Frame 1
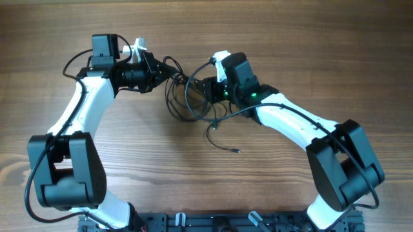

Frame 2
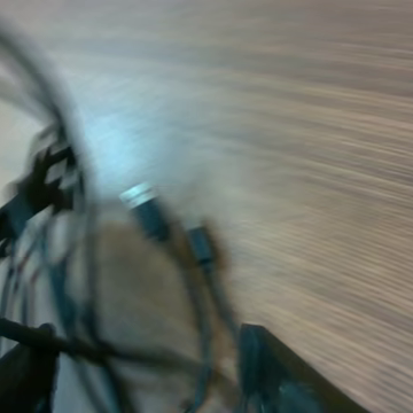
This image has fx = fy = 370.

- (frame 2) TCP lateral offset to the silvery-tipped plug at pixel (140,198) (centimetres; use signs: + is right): -0.9
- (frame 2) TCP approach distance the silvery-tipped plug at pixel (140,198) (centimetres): 12.1
